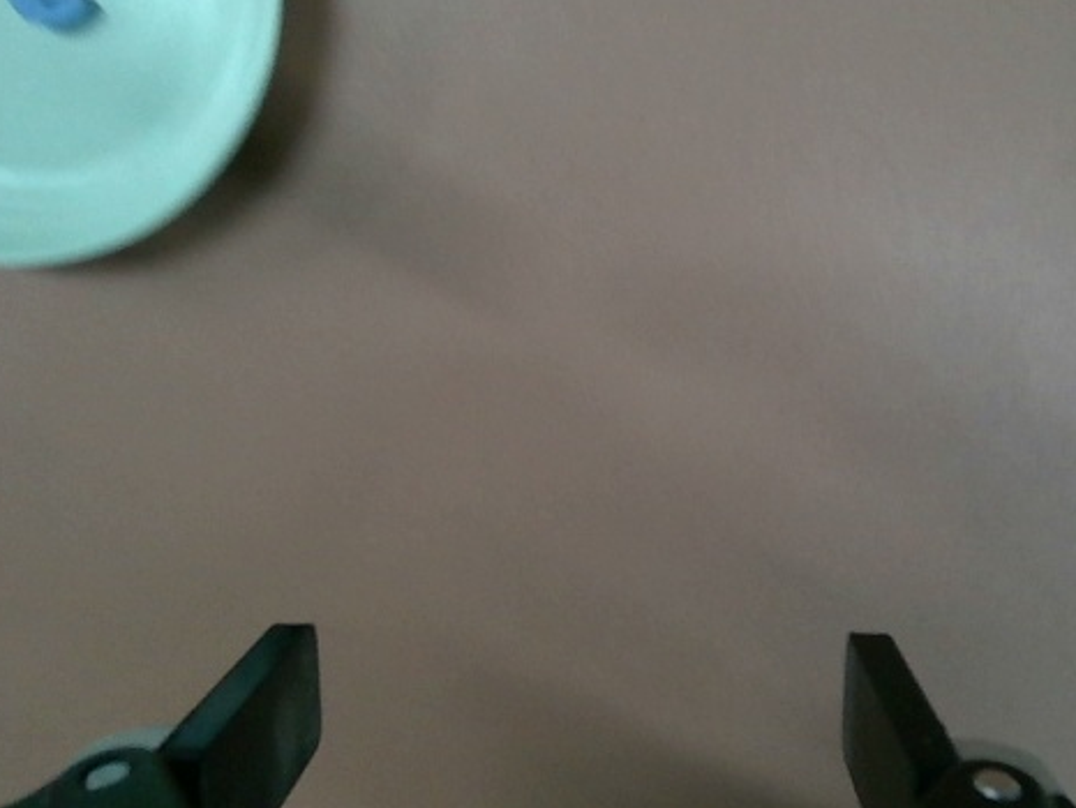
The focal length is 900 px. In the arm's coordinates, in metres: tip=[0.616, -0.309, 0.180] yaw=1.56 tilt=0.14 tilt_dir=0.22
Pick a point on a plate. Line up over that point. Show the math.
Plate: pixel (49, 141)
Going straight down, the gripper lands at: (597, 394)
Gap right in the picture ≈ -0.189 m
Gap up in the picture ≈ 0.099 m
Picture right, in the arm's axes = (cos(yaw), sin(yaw)) = (cos(1.56), sin(1.56)) = (0.011, 1.000)
Picture up, in the arm's axes = (-sin(yaw), cos(yaw)) = (-1.000, 0.011)
Move = gap right * picture right + gap up * picture up = -0.189 * (0.011, 1.000) + 0.099 * (-1.000, 0.011) = (-0.101, -0.188) m
Target = tip + move = (0.616, -0.309) + (-0.101, -0.188) = (0.515, -0.497) m
Distance to move = sqrt((-0.101)^2 + (-0.188)^2) = 0.213 m
Lined up before the move (within 0.02 m)? 0.213 >= 0.02, so no
